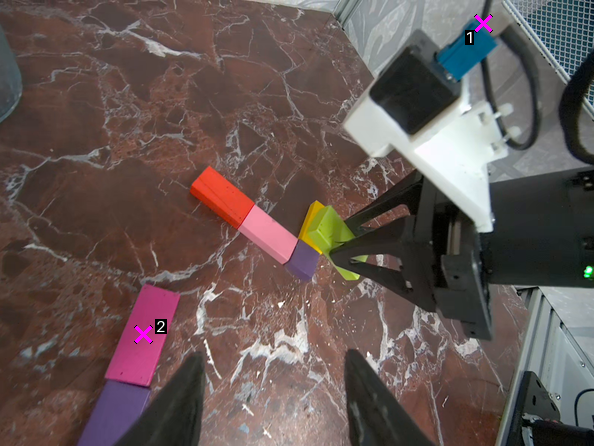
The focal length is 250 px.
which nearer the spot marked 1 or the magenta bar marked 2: the spot marked 1
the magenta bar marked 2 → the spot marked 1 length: 9.7 inches
